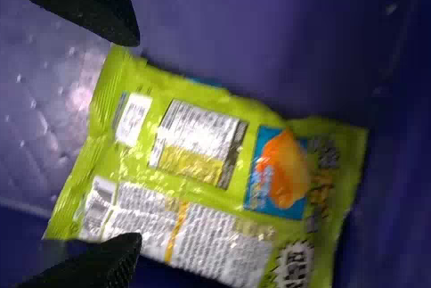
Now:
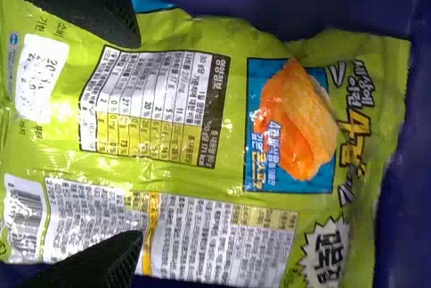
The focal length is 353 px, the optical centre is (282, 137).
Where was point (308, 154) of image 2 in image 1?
[288, 191]
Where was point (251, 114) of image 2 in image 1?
[256, 159]
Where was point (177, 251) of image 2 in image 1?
[192, 244]
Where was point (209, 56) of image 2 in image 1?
[237, 119]
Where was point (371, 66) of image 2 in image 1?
[339, 142]
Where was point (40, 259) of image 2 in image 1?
[100, 236]
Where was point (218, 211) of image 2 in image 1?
[224, 220]
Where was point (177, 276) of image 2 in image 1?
[187, 265]
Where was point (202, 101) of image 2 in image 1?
[227, 146]
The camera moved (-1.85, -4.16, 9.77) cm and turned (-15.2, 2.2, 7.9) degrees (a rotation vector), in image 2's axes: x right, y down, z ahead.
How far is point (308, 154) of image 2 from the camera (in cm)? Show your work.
Same point in image 1: (288, 191)
Lens distortion: small
Corrected for the turn = (288, 191) rotated by (15.2, -2.2, -7.9) degrees = (275, 97)
Shift in y = 97 - 154 = -57 px
Pixels from centre = 97 - 137 = -40 px
Depth = (focal length * move down - pixels from centre * move ahead) / shift = (353 * (-4.16) - (-40) * 9.77) / (-57) = (-1468.48 - (-390.8)) / (-57) = -1077.68 / (-57) = 18.9 cm
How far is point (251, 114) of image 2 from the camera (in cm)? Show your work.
Same point in image 1: (256, 159)
Lens distortion: small
Corrected for the turn = (256, 159) rotated by (15.2, -2.2, -7.9) degrees = (238, 69)
Shift in y = 69 - 114 = -45 px
Pixels from centre = 69 - 137 = -68 px
Depth = (focal length * move down - pixels from centre * move ahead) / shift = (353 * (-4.16) - (-68) * 9.77) / (-45) = (-1468.48 - (-664.36)) / (-45) = -804.12 / (-45) = 17.9 cm
